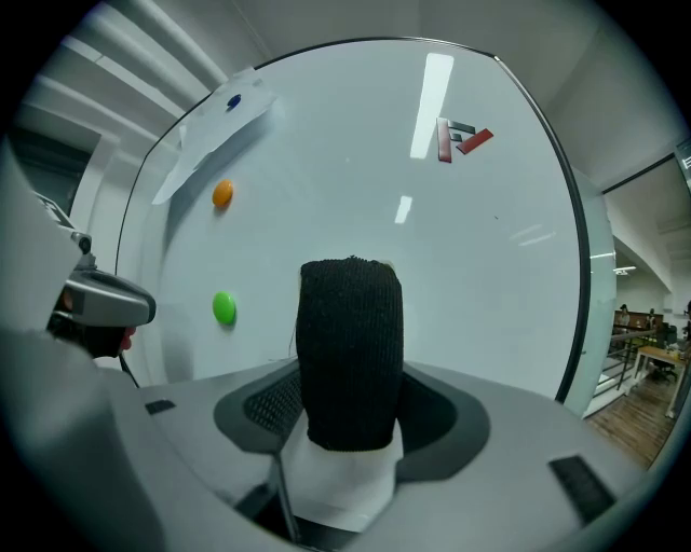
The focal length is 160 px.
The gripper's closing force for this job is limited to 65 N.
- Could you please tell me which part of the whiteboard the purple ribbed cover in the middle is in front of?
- The ribbed cover is black, not purple; it's in front of the lower middle.
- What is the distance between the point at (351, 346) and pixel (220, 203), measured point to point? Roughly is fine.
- ~182 millimetres
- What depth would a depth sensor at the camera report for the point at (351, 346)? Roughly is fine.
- ~71 millimetres
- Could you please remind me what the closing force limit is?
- It is 65 N.
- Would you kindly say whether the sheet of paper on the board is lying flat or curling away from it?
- The sheet is curling away from the board.
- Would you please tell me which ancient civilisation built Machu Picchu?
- The Inca civilisation.
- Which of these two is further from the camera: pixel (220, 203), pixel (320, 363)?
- pixel (220, 203)
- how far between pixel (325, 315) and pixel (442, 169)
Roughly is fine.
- ~132 millimetres
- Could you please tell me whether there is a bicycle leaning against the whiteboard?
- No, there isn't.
